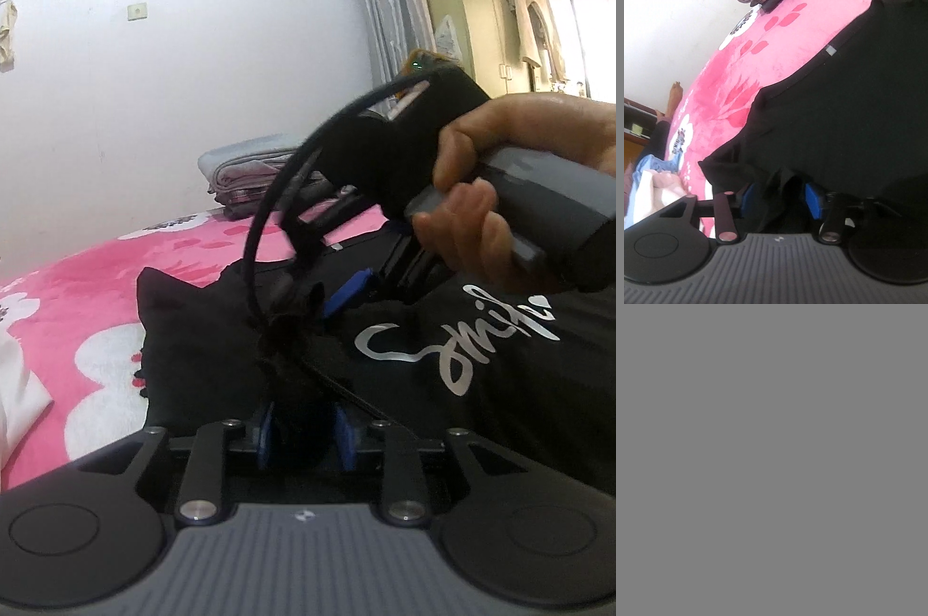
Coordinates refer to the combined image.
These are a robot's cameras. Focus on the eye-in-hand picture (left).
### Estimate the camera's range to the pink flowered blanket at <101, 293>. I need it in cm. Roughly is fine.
About 37 cm.

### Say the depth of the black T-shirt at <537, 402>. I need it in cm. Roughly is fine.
Roughly 16 cm from the viewpoint.

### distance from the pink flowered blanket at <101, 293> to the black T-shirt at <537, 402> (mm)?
Looks like 432 mm.

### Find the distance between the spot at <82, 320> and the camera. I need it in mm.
Looks like 311 mm.

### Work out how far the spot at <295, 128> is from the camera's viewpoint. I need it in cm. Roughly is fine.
148 cm, roughly.

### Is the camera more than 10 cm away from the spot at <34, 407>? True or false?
true

